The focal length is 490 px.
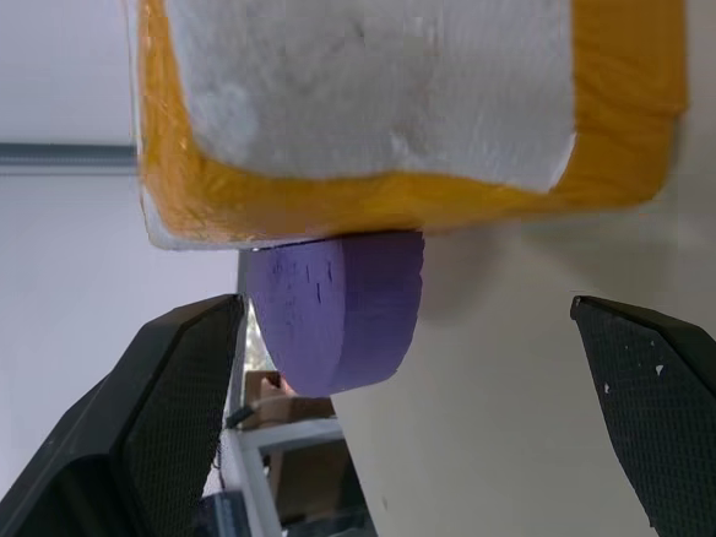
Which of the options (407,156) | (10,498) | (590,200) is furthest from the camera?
(590,200)

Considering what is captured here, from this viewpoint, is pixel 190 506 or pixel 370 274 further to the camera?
pixel 370 274

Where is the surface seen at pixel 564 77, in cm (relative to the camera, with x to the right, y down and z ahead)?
(3.6, -3.3, 8.3)

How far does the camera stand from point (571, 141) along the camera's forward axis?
0.293 feet

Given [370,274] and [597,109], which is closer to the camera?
[597,109]

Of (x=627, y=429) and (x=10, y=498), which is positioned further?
(x=627, y=429)

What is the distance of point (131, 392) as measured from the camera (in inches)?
2.48

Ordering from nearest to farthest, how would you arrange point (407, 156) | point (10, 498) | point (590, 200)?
point (10, 498) < point (407, 156) < point (590, 200)

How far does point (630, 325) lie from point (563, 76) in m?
0.044

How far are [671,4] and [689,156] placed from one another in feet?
0.097

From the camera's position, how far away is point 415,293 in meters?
0.128

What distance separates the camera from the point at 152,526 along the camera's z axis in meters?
0.062

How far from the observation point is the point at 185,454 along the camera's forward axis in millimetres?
71

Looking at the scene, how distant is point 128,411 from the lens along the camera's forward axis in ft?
0.199

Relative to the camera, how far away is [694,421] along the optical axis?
66 mm

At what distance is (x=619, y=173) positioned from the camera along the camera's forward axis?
98 millimetres

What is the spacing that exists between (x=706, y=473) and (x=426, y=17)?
0.074 meters

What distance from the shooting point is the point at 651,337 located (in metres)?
0.075

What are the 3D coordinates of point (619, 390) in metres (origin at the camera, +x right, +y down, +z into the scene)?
(0.046, 0.021, 0.083)

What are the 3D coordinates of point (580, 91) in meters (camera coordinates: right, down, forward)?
(0.040, -0.032, 0.086)

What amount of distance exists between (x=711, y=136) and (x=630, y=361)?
0.162 feet

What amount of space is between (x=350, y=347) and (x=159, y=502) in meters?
0.067
